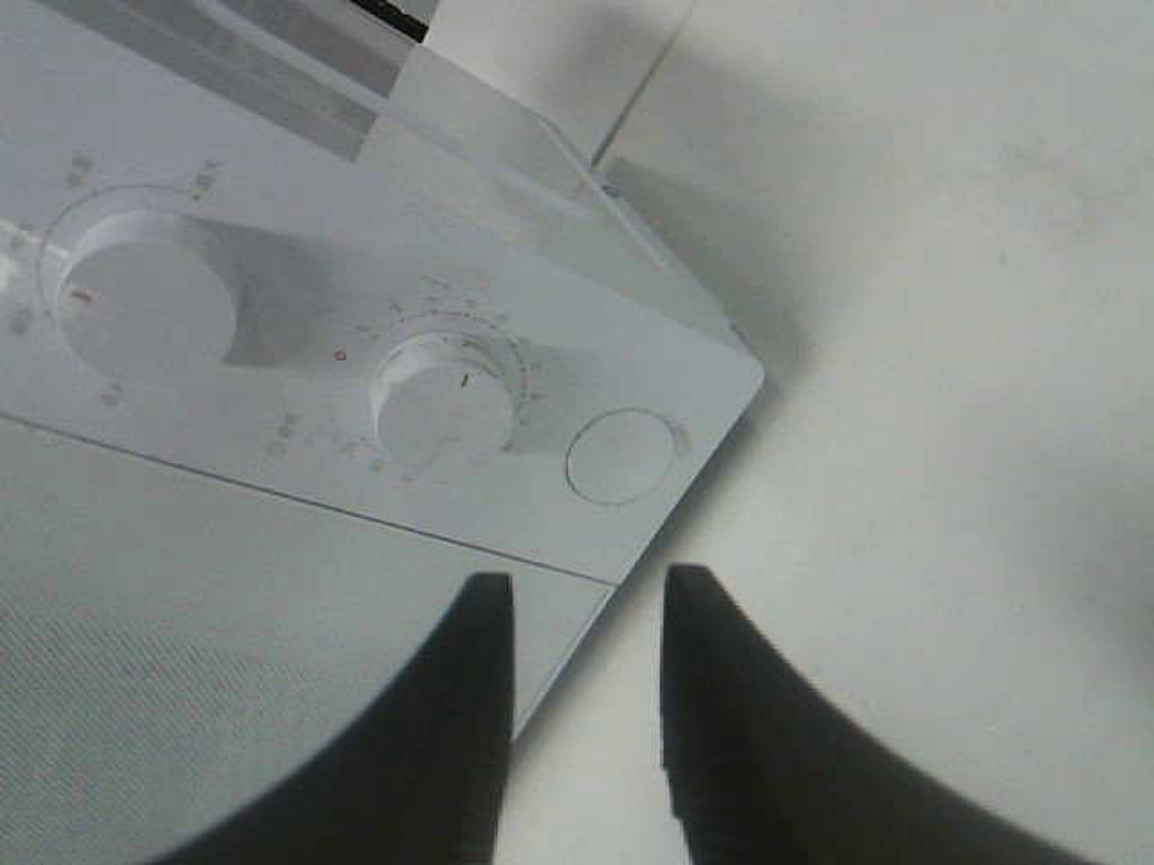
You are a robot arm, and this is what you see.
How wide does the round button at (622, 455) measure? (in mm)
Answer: ~34 mm.
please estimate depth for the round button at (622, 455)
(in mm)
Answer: ~274 mm.
